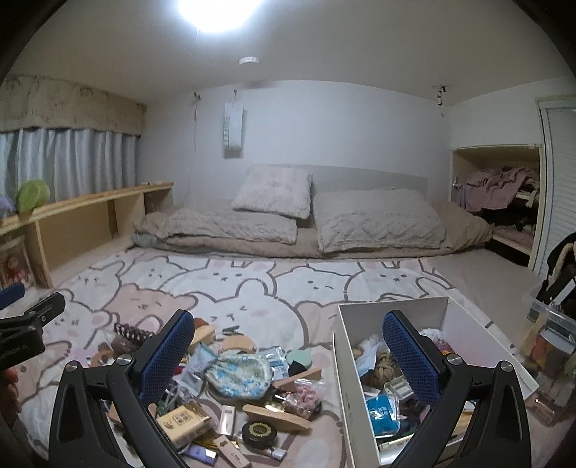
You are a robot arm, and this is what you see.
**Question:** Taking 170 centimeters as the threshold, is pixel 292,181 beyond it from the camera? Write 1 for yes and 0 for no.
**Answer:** 0

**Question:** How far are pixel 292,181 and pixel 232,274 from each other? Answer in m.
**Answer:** 0.612 meters.

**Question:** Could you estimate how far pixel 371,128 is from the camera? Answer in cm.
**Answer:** 118.0 centimeters.

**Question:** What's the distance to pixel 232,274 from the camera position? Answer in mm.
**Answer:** 779 millimeters.

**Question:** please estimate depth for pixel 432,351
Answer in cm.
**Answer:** 6.8 centimeters.

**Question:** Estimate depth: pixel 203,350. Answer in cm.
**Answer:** 35.9 centimeters.

